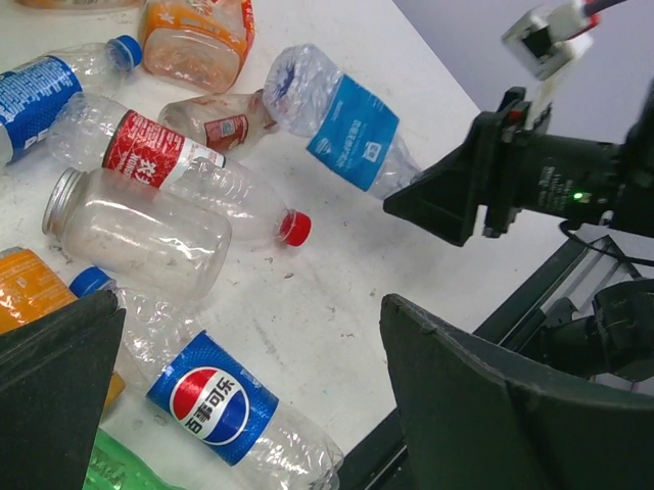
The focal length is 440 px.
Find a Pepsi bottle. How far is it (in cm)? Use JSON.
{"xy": [282, 453], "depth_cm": 29.7}
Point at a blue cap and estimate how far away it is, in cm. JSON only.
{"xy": [92, 278], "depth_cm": 31.9}
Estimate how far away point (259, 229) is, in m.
0.392
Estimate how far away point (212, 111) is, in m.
0.391
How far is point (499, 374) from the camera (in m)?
0.079
